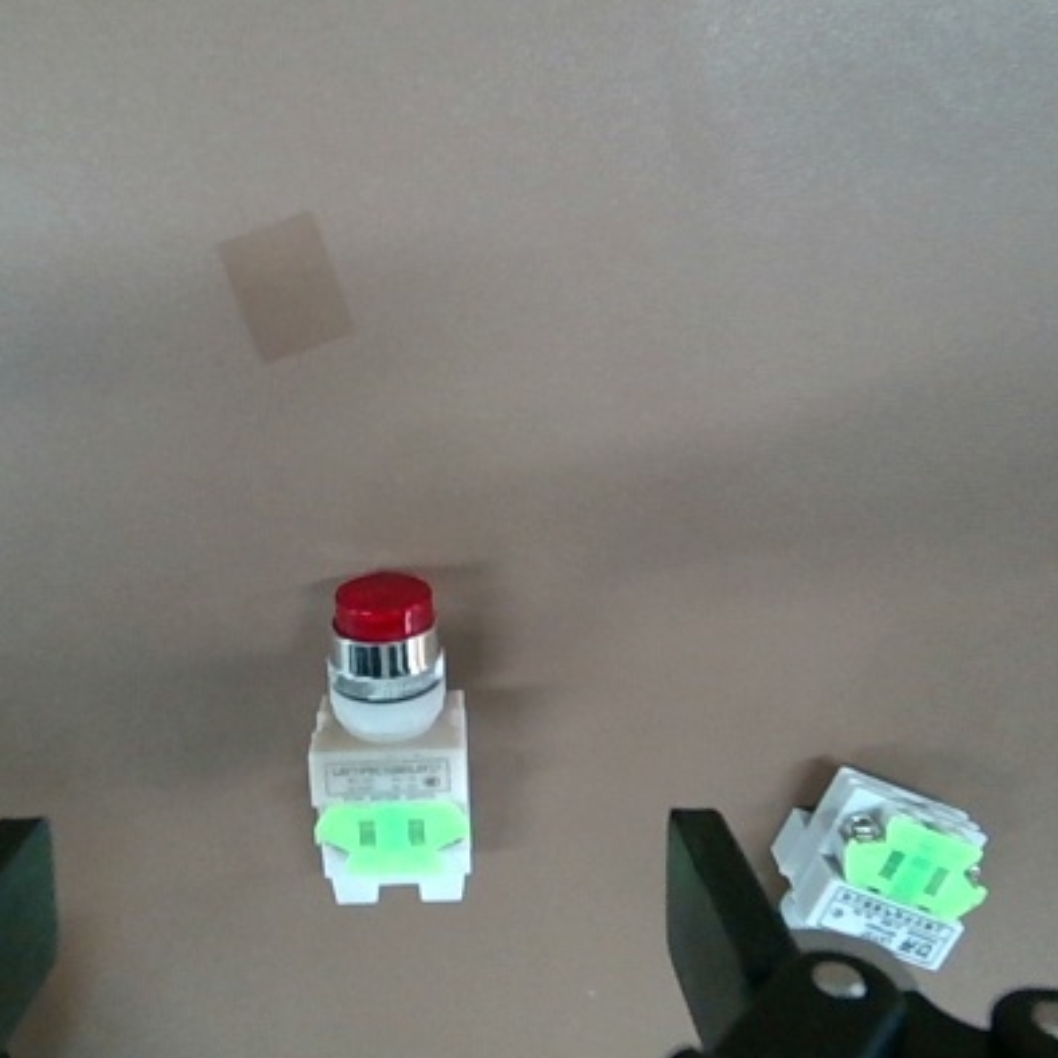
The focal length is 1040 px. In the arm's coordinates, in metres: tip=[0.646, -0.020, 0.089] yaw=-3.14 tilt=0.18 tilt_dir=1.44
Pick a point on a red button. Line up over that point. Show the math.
Red button: at (385, 742)
Going straight down, the gripper lands at: (394, 635)
Gap right in the picture ~ -0.003 m
Gap up in the picture ~ -0.028 m
Picture right, in the arm's axes = (cos(yaw), sin(yaw)) = (cos(-3.14), sin(-3.14)) = (-1.000, -0.002)
Picture up, in the arm's axes = (-sin(yaw), cos(yaw)) = (0.002, -1.000)
Move = gap right * picture right + gap up * picture up = -0.003 * (-1.000, -0.002) + (-0.028) * (0.002, -1.000) = (0.003, 0.028) m
Goal = tip + move = (0.646, -0.020) + (0.003, 0.028) = (0.649, 0.008) m
Distance to move = sqrt(0.003**2 + 0.028**2) = 0.028 m
Lined up before moving (within 0.02 m)? 0.028 >= 0.02, so no
